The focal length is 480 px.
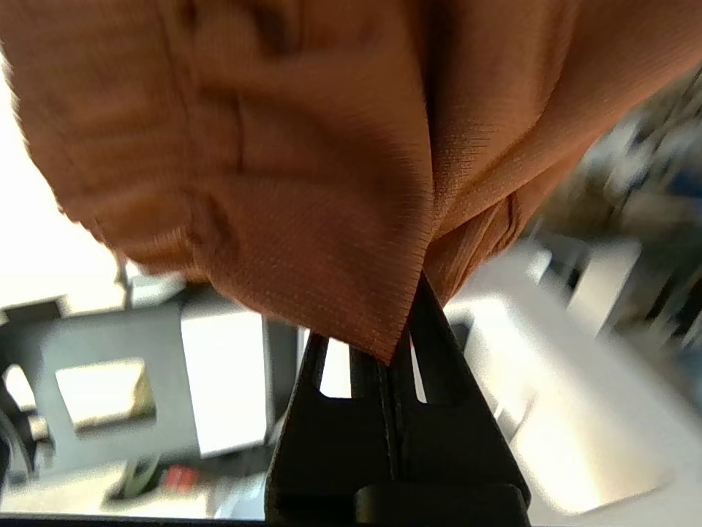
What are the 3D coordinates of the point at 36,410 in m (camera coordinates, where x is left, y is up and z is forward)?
(0.232, -0.108, 0.338)

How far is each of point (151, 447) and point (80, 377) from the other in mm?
101

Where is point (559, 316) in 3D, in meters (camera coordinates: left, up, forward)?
(-0.138, -0.035, 0.323)

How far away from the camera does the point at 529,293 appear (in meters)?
0.332

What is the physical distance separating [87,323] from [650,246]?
1.418ft

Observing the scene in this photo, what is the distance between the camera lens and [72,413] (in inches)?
13.77

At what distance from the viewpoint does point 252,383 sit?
0.377 m

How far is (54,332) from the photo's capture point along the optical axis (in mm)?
304

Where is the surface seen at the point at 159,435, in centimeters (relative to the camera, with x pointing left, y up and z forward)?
(16.0, -14.4, 38.9)

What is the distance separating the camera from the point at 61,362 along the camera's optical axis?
12.56 inches

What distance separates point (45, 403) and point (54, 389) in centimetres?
1.6

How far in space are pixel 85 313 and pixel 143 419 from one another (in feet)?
0.376

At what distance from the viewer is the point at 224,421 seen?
15.66 inches

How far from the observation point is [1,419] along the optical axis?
309 millimetres

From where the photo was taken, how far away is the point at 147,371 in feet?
1.129

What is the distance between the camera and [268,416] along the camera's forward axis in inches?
15.96

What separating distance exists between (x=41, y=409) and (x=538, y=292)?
0.368 meters

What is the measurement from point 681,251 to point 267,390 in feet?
1.215
